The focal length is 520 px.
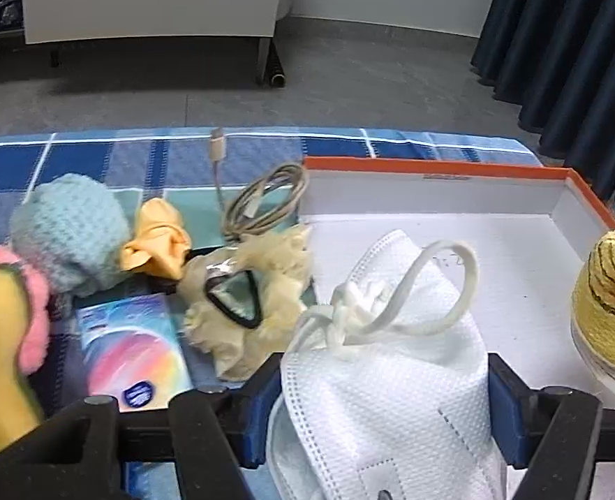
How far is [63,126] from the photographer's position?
1049 millimetres

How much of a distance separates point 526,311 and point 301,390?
8.84 inches

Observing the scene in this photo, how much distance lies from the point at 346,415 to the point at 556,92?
4.256 ft

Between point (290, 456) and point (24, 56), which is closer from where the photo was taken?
point (290, 456)

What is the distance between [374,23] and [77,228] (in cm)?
146.1

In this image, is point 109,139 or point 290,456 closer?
point 290,456

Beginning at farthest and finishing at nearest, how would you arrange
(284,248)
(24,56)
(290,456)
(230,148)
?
(24,56)
(230,148)
(284,248)
(290,456)

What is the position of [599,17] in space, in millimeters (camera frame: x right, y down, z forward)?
(629, -525, 947)

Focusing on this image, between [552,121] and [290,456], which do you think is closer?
[290,456]

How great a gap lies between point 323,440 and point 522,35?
55.29 inches

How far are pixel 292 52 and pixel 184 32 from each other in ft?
1.453

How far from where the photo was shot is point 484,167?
0.340 metres

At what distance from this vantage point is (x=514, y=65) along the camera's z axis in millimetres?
1299

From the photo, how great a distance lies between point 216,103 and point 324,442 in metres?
1.151

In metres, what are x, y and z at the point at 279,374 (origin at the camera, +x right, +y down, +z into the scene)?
(-0.007, 0.030, 0.123)

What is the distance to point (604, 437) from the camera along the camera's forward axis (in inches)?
3.23

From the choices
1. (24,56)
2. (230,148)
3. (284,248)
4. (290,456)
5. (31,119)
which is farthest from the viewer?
(24,56)

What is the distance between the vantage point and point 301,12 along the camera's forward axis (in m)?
1.456

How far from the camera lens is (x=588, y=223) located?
0.327 meters

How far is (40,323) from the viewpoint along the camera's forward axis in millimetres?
230

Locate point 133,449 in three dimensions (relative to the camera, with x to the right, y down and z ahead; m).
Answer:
(-0.035, 0.038, 0.092)

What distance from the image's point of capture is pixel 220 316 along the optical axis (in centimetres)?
24.3

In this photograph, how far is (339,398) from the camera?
119 mm
